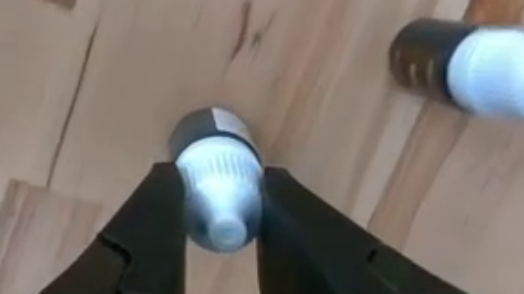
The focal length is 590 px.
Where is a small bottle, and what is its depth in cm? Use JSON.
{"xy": [508, 75], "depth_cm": 10.8}
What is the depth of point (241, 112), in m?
0.143
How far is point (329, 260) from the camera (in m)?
0.071
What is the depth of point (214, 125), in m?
0.128
